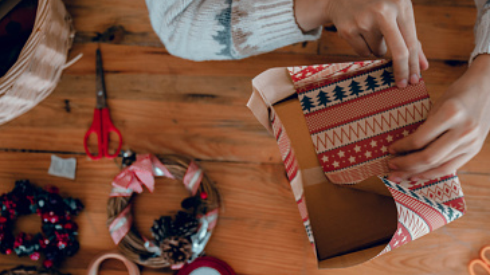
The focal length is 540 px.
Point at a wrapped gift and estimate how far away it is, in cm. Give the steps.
Location: (352, 157)
Opposite edges: (301, 69), (403, 243)
Size in pixels = √((403 - 301)² + (243 - 69)²) = 202 px
Physical size ≈ 21.3 cm
Depth = focal length · physical size / size in pixels = 540 · 21.3 / 202 = 56.9 cm
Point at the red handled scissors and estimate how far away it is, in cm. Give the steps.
Location: (101, 118)
Opposite edges: (98, 48), (104, 157)
Size in pixels = √((104 - 98)² + (157 - 48)²) = 109 px
Physical size ≈ 14.2 cm
Depth = focal length · physical size / size in pixels = 540 · 14.2 / 109 = 70.3 cm
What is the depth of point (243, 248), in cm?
70.7
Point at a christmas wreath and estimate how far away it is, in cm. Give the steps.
Location: (165, 228)
Opposite edges: (157, 156), (169, 266)
Size in pixels = √((169 - 157)² + (266 - 156)²) = 111 px
Physical size ≈ 13.9 cm
Depth = focal length · physical size / size in pixels = 540 · 13.9 / 111 = 67.6 cm
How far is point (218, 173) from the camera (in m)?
0.710
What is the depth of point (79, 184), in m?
0.705
